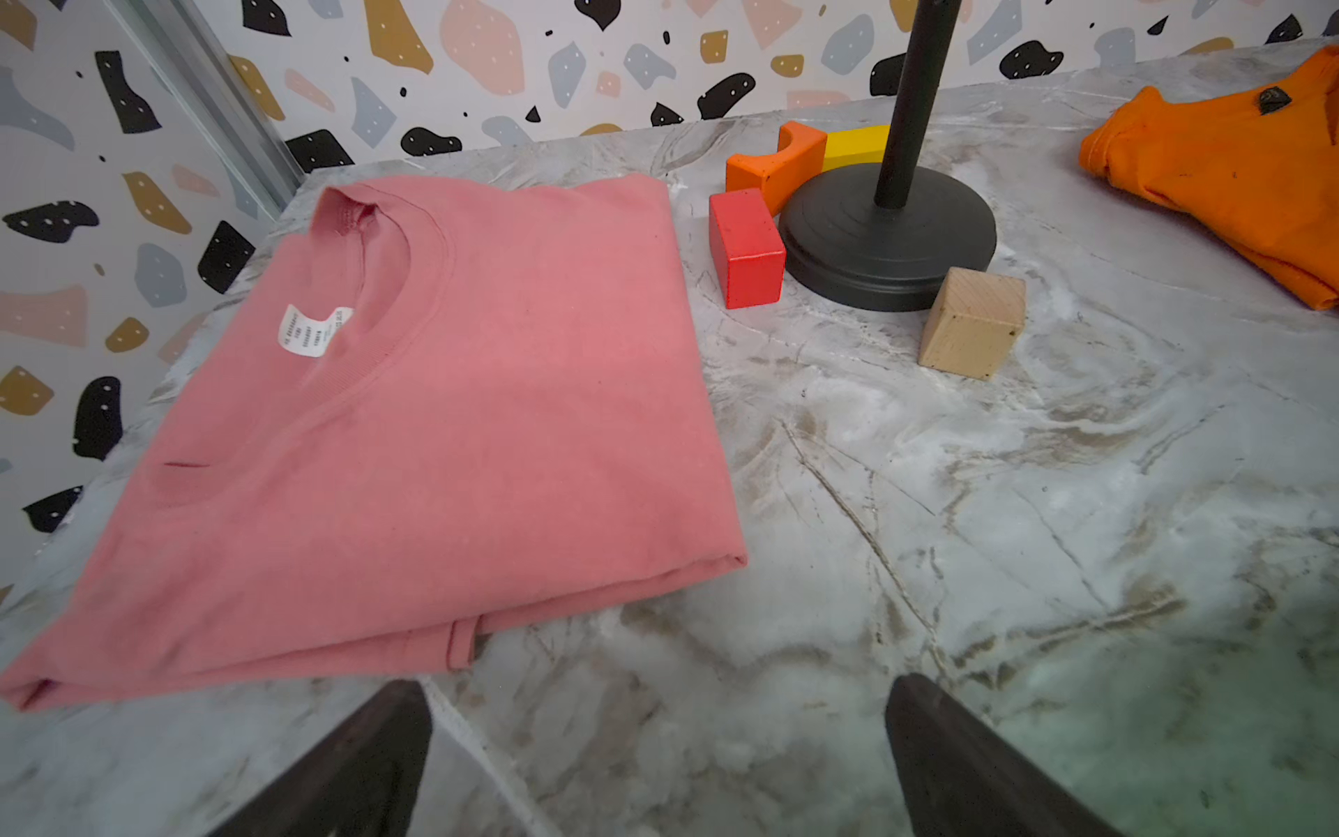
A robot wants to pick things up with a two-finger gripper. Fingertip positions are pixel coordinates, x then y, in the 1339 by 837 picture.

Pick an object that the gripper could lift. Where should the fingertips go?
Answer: [[897, 324], [1029, 355]]

